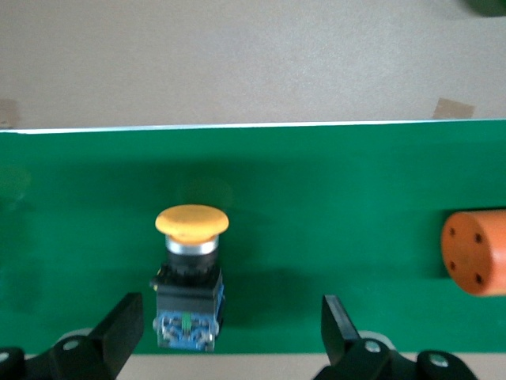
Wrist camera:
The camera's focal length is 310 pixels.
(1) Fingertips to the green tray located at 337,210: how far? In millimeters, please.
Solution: 78 mm
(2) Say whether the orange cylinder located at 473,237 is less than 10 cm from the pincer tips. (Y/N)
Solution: N
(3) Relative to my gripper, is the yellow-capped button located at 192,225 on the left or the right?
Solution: left
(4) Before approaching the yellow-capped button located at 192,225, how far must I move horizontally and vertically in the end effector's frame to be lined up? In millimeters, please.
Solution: 23 mm left, 41 mm up
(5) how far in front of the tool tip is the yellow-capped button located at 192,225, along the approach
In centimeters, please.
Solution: 0.6 cm
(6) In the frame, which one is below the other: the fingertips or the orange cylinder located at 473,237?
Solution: the fingertips
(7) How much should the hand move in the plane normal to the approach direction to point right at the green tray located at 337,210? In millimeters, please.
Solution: 59 mm right, 47 mm up
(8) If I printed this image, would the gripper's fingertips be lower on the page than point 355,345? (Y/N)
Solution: N
